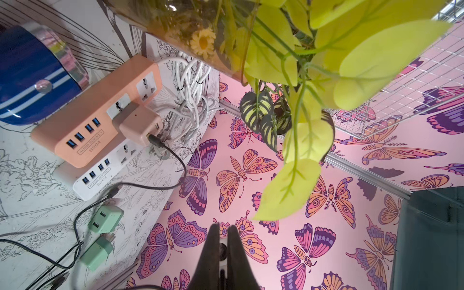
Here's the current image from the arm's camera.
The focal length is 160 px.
Query: Does the end effector need a leftward or rightward shift to align with the orange power strip seen at (x=76, y=132)?
a: right b: left
Result: b
Query: Align with the white power strip seen at (x=86, y=179): left or right?
a: left b: right
Result: a
Query: From this vantage point, how far off is the white power strip seen at (x=86, y=179)?
a: 0.207 m b: 0.096 m
Result: a
Query: How deep is the orange power strip seen at (x=76, y=132) relative to the fingertips, in the gripper's pointing direction?
a: 0.062 m b: 0.094 m
Result: b
